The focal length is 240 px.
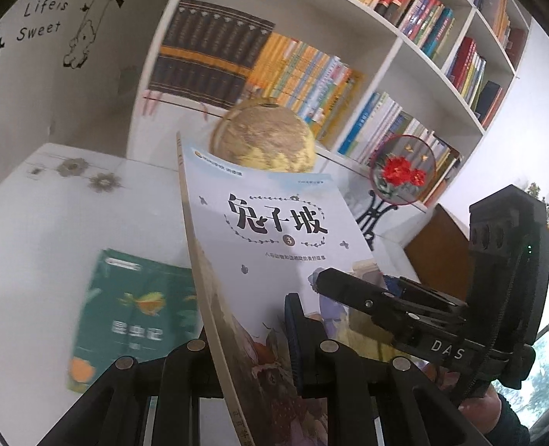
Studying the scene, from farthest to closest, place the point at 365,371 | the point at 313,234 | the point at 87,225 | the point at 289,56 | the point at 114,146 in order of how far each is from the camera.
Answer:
the point at 114,146 → the point at 289,56 → the point at 87,225 → the point at 313,234 → the point at 365,371

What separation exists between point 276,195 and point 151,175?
1.364ft

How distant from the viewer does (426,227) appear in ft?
2.541

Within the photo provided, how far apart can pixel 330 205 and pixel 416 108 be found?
0.704m

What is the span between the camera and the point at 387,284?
0.182 metres

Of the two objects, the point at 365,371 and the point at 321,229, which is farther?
the point at 321,229

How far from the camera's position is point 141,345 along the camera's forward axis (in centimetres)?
23.3

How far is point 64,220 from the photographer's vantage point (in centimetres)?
29.7

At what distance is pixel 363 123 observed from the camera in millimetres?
570

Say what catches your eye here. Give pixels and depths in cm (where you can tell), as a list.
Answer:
- green book (134, 313): 25.9 cm
- white bookshelf (343, 58)
- pale blue picture book (266, 228): 16.5 cm

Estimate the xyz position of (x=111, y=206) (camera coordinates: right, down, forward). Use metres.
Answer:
(-0.306, -0.036, 0.375)

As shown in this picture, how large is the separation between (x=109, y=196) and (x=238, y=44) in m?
0.407

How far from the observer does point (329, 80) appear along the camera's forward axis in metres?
0.491

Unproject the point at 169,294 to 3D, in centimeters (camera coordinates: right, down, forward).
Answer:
(-14.9, 10.1, 30.5)

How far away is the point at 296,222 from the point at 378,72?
483 millimetres

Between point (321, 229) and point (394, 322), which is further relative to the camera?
point (321, 229)

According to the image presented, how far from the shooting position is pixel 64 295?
0.720ft

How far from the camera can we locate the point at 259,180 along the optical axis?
0.675 ft
